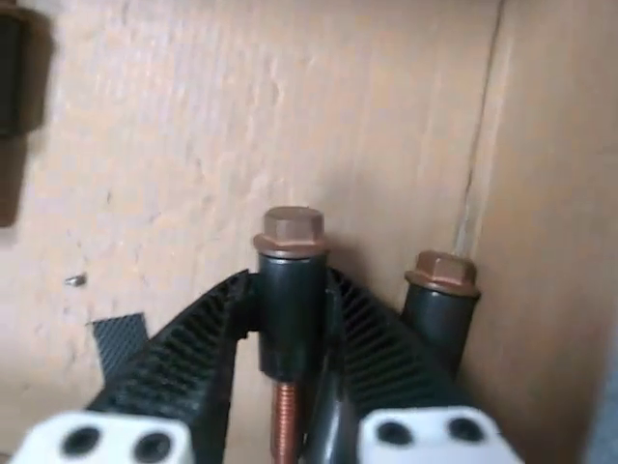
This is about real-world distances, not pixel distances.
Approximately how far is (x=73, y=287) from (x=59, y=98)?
2.12 inches

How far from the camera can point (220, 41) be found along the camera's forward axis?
4.68 inches

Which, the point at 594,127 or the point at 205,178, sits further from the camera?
the point at 205,178

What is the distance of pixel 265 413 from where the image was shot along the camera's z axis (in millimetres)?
131

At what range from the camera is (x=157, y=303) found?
12.6 centimetres

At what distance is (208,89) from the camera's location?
0.120 metres

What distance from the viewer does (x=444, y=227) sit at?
0.120 metres

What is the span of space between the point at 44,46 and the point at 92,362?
9.1cm

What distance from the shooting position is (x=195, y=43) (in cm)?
11.9

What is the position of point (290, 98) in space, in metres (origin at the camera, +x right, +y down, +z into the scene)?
(-0.003, -0.035, 0.120)

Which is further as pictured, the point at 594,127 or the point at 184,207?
the point at 184,207

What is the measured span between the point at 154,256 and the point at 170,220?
0.037ft

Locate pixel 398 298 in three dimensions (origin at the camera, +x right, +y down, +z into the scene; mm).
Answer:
(27, 20, 123)

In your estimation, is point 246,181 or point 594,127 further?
point 246,181

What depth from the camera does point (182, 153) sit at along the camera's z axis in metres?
0.122

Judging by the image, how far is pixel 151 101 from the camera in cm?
12.1

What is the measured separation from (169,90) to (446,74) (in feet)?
0.247

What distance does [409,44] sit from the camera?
0.386 ft

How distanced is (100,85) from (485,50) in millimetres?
104

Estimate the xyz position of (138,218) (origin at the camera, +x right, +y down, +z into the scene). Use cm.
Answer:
(-4.6, -0.2, 12.4)

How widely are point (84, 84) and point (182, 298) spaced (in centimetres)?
6.5
